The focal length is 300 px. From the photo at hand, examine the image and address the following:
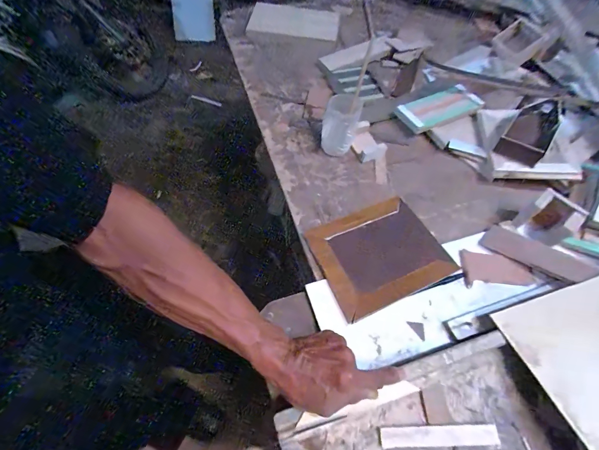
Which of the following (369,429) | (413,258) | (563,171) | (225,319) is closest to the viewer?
(225,319)

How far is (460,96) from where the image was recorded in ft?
2.081

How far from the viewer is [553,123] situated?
0.549 m

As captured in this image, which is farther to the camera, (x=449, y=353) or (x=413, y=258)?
(x=413, y=258)

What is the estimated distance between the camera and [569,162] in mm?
528

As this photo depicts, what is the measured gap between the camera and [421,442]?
13.58 inches

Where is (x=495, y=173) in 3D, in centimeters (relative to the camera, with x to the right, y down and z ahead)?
(36.5, -9.5, 55.6)

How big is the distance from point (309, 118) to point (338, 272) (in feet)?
1.078

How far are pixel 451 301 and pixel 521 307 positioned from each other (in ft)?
0.274

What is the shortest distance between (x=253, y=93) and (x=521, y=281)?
0.623 metres

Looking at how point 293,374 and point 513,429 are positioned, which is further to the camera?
point 513,429

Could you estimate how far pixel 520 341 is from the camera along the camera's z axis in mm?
379

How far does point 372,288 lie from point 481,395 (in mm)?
183

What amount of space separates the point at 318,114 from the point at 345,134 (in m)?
0.097

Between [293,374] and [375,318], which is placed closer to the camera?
[293,374]

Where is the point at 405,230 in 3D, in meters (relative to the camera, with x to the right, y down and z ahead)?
(0.175, 0.009, 0.496)

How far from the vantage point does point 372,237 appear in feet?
1.605

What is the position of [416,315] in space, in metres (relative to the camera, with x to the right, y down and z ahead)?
(0.168, 0.130, 0.431)

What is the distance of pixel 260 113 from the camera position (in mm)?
654

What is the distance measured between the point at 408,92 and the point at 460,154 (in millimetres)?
180

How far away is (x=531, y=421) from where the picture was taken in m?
0.362

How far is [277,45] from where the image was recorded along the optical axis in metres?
0.775

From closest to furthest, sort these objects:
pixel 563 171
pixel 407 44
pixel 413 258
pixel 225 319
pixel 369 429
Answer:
pixel 225 319 → pixel 369 429 → pixel 413 258 → pixel 563 171 → pixel 407 44
